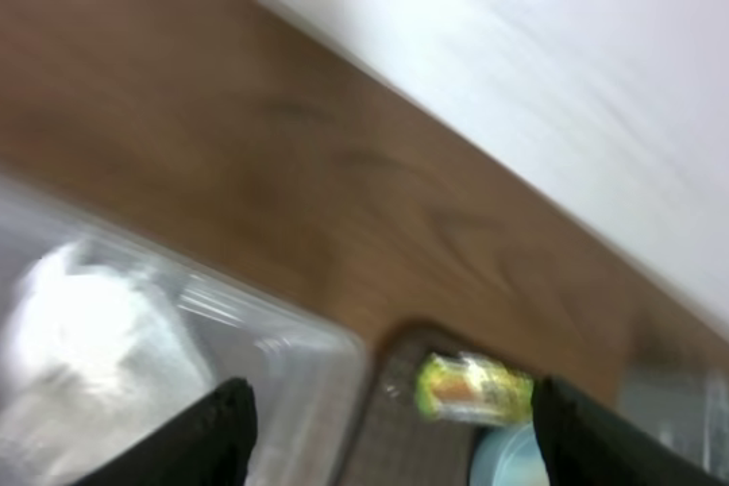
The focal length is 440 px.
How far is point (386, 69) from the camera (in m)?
0.430
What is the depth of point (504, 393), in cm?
42.7
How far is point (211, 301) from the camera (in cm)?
32.1
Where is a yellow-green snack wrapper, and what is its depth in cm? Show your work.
Position in the image: (475, 392)
Opposite edges: (472, 421), (478, 356)
Apparent size = sqrt((478 - 472)^2 + (421 - 356)^2) = 65 px
Actual size ≈ 6.2 cm
Depth = focal length * actual size / apparent size = 440 * 6.2 / 65 = 42.0 cm
